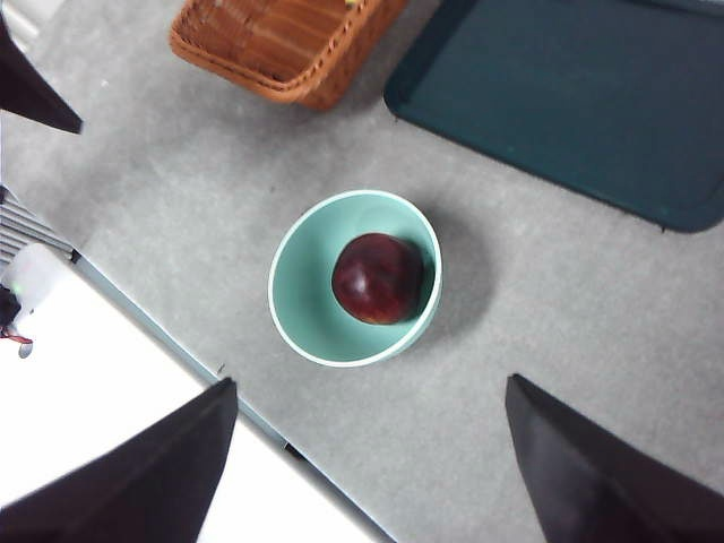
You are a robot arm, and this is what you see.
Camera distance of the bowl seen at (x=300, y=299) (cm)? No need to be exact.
35
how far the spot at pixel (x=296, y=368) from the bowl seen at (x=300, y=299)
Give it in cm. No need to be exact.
6
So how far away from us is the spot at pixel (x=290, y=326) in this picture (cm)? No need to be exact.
33
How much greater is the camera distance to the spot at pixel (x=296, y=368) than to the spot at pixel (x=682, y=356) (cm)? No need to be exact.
9
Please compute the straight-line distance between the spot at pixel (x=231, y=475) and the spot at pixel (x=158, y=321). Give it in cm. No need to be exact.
15
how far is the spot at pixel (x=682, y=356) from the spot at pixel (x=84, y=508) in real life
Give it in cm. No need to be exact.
31
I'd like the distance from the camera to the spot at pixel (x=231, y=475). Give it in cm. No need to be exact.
37
